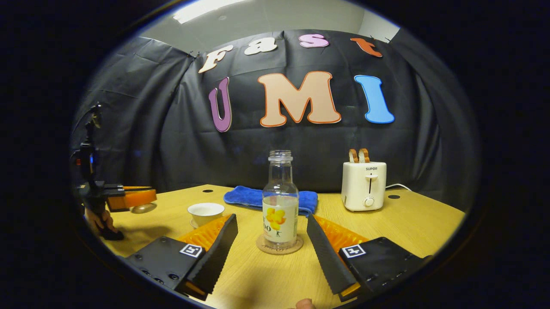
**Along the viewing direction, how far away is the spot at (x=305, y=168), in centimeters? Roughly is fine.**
64

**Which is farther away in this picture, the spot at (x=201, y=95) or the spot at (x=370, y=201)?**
spot at (x=201, y=95)

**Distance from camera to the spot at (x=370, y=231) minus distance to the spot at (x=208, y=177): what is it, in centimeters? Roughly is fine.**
-55

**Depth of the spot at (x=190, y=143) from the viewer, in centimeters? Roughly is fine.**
81

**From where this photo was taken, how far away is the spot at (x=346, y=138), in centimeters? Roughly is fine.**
58

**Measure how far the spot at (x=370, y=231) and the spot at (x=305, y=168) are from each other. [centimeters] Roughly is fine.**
44

